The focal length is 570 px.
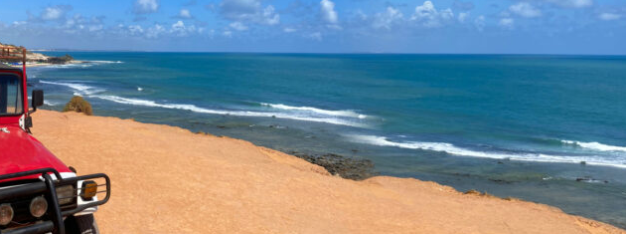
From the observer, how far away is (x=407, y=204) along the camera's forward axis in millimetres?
13619

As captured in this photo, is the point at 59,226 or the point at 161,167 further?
the point at 161,167

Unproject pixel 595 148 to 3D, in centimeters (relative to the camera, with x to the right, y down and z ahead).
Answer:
(1438, 165, 3071)

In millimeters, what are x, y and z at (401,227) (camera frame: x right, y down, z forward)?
(1729, 2166, 11393)

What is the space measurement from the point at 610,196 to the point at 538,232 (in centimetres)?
951

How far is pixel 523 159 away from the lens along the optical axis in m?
26.7

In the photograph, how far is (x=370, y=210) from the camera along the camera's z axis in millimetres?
12411

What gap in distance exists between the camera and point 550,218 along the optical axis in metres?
14.7

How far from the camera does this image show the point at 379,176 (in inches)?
769

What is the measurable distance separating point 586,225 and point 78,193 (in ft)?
43.8

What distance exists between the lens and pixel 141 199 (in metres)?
10.6

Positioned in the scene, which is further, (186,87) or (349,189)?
(186,87)

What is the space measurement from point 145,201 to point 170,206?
0.50 metres

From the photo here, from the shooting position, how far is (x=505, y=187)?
2101 centimetres

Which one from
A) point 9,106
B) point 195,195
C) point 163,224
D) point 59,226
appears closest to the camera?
point 59,226

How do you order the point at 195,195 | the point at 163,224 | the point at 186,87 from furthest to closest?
1. the point at 186,87
2. the point at 195,195
3. the point at 163,224

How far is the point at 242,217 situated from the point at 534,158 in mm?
20153

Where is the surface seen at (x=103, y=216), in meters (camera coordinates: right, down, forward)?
(-3.50, 1.66, 9.32)

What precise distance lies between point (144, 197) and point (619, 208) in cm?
1537

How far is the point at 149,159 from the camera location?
13383 mm

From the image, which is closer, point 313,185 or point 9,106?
point 9,106

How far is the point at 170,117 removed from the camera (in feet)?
116

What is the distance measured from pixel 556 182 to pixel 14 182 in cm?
2090
